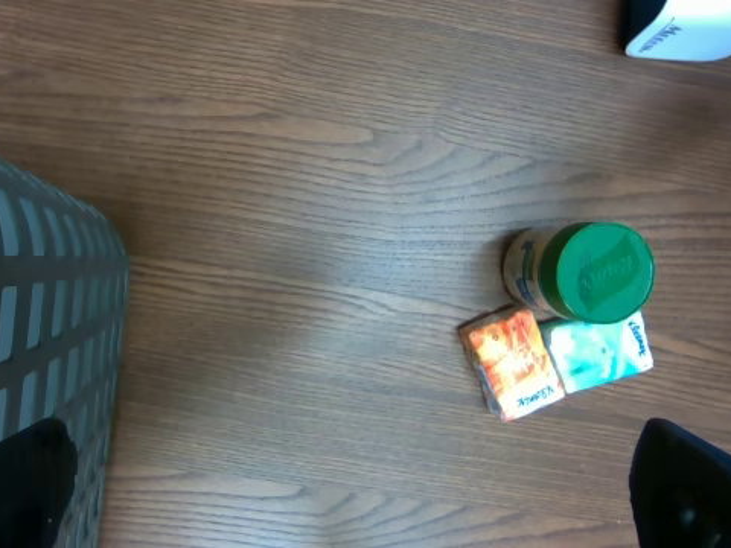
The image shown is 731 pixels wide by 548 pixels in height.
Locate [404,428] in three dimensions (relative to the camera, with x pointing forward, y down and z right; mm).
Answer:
(398, 123, 30)

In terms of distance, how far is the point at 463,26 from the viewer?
1.275ft

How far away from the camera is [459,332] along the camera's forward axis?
39.9 centimetres

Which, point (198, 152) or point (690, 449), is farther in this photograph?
point (198, 152)

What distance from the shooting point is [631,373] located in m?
0.389

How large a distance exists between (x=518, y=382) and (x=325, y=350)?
0.146m

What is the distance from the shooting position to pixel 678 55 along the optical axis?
1.312ft

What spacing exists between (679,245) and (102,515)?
510mm

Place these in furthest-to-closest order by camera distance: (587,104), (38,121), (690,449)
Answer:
(587,104), (38,121), (690,449)

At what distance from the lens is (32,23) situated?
345mm

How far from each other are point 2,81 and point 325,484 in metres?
0.394

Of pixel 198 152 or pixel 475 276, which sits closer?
pixel 198 152

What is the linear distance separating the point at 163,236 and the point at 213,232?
0.125 feet

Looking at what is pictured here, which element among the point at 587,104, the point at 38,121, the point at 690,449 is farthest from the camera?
the point at 587,104

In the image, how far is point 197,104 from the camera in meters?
0.364

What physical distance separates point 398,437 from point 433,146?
0.231 m

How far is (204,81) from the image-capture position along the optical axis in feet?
1.193

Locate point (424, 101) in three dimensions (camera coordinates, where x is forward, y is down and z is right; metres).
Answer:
(0.387, -0.134, 0.044)

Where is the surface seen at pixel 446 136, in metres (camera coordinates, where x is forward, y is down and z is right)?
(0.391, -0.107, 0.062)

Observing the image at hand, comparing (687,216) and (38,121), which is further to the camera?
(687,216)

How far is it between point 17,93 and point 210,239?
0.587ft

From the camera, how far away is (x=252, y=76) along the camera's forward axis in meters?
0.368

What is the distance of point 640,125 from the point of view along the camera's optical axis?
0.412 metres
